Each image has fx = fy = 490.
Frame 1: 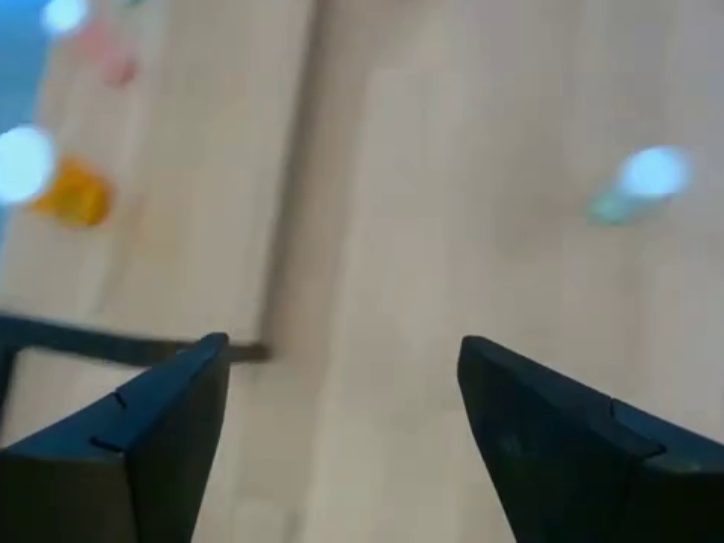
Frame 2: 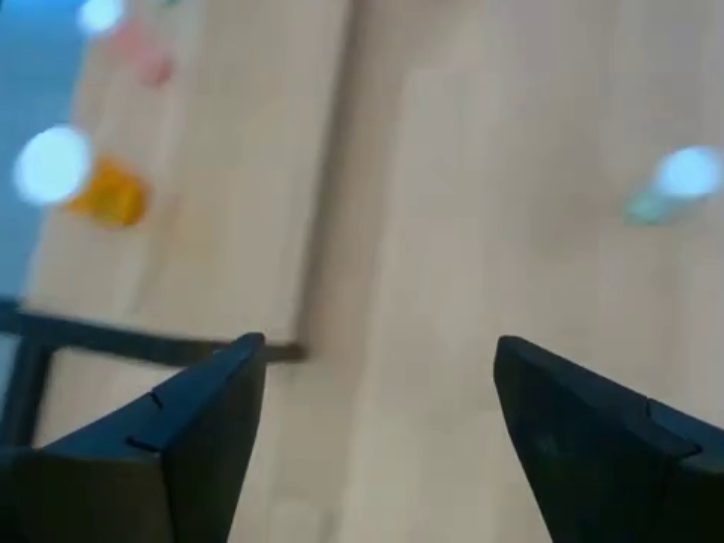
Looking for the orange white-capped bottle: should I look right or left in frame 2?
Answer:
left
